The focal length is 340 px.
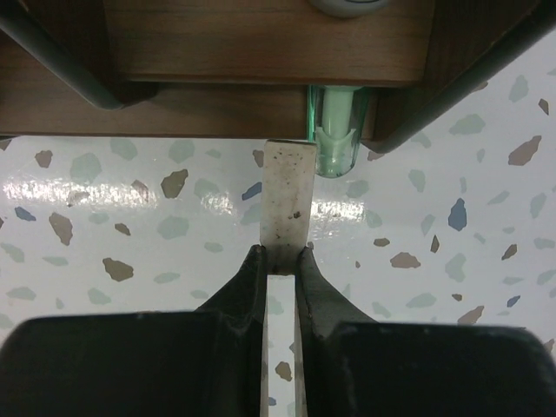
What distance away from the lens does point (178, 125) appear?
143 millimetres

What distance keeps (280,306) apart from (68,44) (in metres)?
0.192

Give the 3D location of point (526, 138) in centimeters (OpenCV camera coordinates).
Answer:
(14.5, -4.5, 20.3)

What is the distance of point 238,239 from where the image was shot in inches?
8.37

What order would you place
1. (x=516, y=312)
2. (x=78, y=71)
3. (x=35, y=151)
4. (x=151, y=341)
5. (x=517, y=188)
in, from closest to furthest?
1. (x=151, y=341)
2. (x=78, y=71)
3. (x=35, y=151)
4. (x=517, y=188)
5. (x=516, y=312)

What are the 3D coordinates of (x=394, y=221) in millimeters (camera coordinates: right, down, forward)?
(69, 5, 215)

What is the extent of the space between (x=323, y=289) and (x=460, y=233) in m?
0.163

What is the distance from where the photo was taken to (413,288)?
0.234m

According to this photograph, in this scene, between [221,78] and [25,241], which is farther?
[25,241]

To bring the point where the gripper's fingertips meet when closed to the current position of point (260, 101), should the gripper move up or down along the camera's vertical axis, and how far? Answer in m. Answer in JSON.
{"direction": "up", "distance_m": 0.065}

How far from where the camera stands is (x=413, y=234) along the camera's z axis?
219 mm

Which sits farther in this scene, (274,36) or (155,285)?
(155,285)

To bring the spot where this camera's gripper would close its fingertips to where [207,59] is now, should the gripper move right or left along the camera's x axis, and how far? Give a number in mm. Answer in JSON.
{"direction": "left", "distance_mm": 21}

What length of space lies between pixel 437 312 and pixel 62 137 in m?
0.262

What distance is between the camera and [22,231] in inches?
7.94

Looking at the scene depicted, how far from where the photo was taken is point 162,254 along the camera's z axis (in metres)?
0.213

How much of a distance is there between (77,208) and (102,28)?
5.56 inches

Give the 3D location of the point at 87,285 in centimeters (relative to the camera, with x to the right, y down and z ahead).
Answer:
(-12.6, 4.6, 21.7)

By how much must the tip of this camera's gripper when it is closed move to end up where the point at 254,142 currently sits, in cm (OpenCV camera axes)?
(-1.6, -5.8, 4.4)

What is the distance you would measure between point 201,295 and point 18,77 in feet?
0.492

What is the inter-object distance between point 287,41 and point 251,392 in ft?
0.289

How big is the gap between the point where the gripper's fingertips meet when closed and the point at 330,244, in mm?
75

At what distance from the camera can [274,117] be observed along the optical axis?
14.5cm

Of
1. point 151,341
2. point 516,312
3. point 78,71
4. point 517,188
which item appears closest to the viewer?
point 151,341

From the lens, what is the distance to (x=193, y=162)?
0.195m

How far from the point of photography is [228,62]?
0.097 m

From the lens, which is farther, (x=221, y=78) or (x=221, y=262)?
(x=221, y=262)
